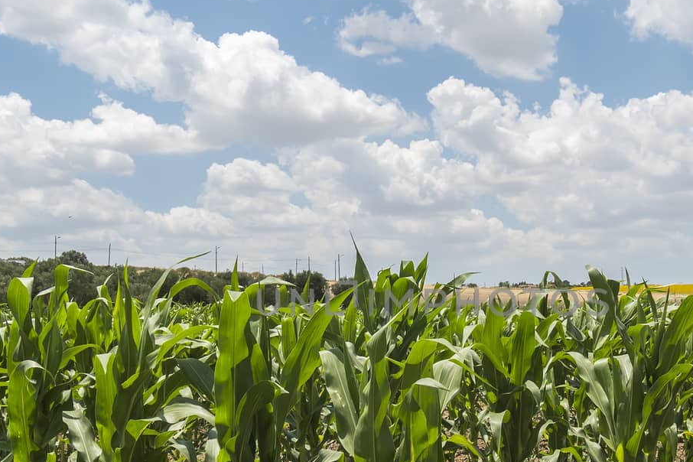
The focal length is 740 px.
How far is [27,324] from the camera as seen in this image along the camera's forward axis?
2.77m

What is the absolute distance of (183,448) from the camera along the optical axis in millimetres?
2418

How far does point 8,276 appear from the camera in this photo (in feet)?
96.9

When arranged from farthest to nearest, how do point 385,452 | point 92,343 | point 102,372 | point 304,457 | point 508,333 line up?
point 508,333 > point 304,457 > point 92,343 > point 102,372 > point 385,452

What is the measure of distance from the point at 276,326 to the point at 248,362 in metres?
2.23

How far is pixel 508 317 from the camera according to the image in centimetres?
438

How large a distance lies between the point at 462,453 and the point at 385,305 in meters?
2.59

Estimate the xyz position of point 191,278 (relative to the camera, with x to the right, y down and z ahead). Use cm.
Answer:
(-49, 16, 241)

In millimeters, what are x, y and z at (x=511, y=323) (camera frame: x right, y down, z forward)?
(1071, 601, 4674)

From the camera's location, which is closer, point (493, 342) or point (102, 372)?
point (102, 372)

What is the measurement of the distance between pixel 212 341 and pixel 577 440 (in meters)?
1.90

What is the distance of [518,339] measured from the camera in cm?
291

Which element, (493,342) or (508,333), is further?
(508,333)

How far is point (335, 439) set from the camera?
15.5ft

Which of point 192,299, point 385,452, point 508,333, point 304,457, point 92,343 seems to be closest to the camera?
point 385,452

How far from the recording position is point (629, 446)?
2585 millimetres

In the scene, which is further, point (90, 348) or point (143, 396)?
point (90, 348)

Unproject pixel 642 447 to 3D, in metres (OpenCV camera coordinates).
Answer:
(1.13, 0.83, 2.65)

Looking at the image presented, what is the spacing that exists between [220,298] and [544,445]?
4.44 metres

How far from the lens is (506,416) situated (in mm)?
2852

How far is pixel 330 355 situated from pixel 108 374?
2.37 ft

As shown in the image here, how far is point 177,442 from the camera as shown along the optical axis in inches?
95.9

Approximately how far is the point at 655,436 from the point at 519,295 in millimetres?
5788
